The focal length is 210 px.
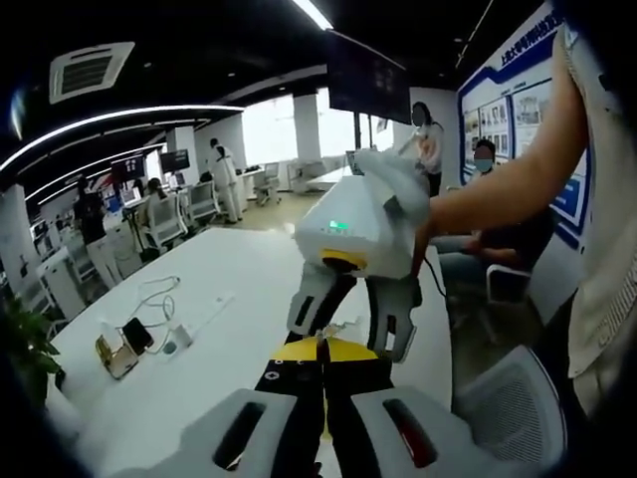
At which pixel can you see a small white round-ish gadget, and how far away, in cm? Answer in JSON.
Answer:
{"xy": [179, 341], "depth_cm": 37.1}

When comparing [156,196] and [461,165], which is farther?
[461,165]

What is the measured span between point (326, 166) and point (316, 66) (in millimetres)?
2334

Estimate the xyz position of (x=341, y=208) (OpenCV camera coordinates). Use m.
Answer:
(0.010, -0.017, 0.115)

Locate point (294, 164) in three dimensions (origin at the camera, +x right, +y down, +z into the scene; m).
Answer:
(-0.703, -1.811, 4.886)

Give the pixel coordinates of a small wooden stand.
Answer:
(114, 357)

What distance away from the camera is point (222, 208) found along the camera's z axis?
3.53 m

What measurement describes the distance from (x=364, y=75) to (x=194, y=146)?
691.5 cm

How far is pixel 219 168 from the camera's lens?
3126 mm

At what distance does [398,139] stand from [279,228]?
2998mm

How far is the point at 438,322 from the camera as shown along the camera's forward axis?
41.3cm

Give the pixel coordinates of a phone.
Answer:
(137,336)

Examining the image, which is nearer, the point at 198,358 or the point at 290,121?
the point at 198,358

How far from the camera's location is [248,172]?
4460 millimetres

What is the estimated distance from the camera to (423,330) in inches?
15.77

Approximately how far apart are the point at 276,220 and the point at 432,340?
11.100ft

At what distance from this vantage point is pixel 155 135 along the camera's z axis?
451.6cm

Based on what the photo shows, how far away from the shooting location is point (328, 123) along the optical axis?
434.2 centimetres

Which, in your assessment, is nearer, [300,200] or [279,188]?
[300,200]

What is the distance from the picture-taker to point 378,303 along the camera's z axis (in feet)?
0.51
